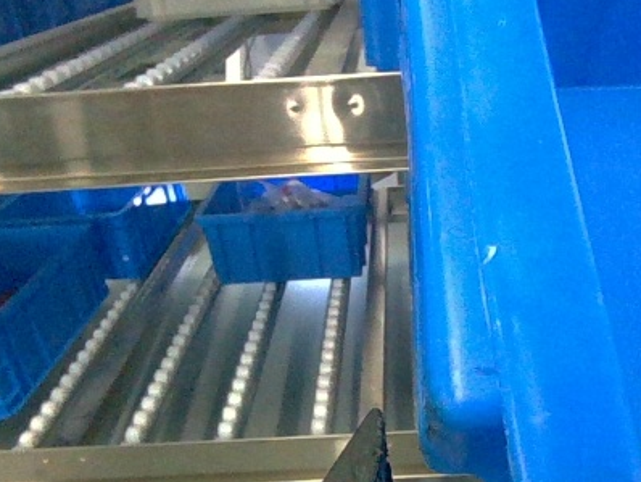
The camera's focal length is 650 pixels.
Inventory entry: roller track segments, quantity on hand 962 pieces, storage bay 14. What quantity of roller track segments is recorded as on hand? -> The recorded quantity on hand is 962 pieces.
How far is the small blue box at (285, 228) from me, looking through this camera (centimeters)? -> 133.6 centimeters
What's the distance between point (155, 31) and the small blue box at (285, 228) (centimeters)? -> 42.0 centimeters
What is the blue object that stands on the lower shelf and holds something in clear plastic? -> A plastic storage bin
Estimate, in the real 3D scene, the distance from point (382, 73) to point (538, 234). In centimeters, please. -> 56.7 centimeters
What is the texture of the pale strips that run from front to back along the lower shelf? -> Rows of small white rollers
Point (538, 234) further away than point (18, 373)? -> no
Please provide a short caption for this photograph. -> Blue bins on a metal roller rack
